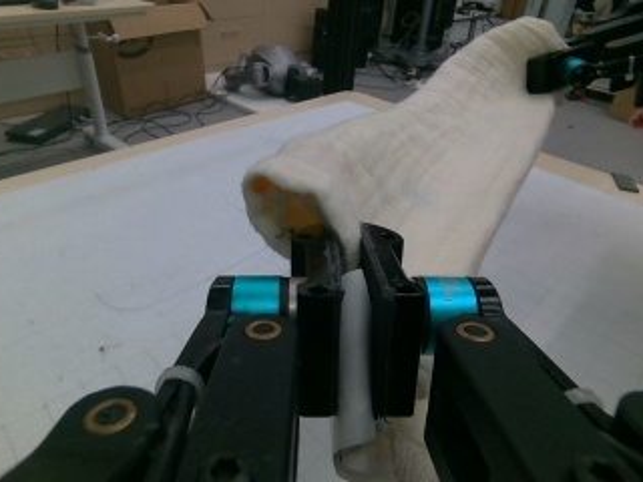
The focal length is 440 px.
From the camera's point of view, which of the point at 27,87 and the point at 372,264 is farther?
the point at 27,87

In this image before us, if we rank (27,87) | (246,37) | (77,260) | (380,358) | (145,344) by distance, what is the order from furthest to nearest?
1. (246,37)
2. (27,87)
3. (77,260)
4. (145,344)
5. (380,358)

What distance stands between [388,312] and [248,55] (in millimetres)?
2818

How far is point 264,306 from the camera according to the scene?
0.084 metres

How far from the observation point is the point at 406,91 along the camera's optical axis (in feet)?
9.689

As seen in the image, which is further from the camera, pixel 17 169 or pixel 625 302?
pixel 17 169

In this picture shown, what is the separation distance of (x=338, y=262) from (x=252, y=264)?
24.7 centimetres

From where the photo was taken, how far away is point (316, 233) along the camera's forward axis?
10.7 centimetres

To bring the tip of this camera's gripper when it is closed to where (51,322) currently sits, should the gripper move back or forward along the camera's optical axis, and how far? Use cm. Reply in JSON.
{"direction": "forward", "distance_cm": 16.0}

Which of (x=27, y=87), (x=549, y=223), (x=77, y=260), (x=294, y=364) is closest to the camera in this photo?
(x=294, y=364)

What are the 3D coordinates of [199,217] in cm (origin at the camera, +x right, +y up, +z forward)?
(-10.9, 2.1, 38.4)

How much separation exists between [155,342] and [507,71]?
0.283 metres

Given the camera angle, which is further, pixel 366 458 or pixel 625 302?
pixel 625 302

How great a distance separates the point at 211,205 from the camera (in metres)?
0.403

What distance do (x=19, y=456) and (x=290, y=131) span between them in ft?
1.492

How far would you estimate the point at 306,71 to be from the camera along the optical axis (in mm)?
2503

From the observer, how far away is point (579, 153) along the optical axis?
2244mm

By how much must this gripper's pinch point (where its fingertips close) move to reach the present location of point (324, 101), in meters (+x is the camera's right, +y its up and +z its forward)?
(-0.001, 0.225, 0.570)

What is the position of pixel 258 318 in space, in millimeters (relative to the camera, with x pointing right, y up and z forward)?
(-11, -13, 74)

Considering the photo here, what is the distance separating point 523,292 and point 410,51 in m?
3.459

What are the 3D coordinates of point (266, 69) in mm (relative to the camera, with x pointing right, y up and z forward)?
(-320, 986, 2475)

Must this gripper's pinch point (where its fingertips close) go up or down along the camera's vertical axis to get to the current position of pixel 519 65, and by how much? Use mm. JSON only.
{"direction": "up", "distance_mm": 121}

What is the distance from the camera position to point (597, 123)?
104.57 inches

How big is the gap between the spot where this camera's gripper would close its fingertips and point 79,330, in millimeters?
230

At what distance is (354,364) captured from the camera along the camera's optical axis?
87 mm

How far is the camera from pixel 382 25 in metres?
3.458

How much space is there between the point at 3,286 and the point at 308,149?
0.932 ft
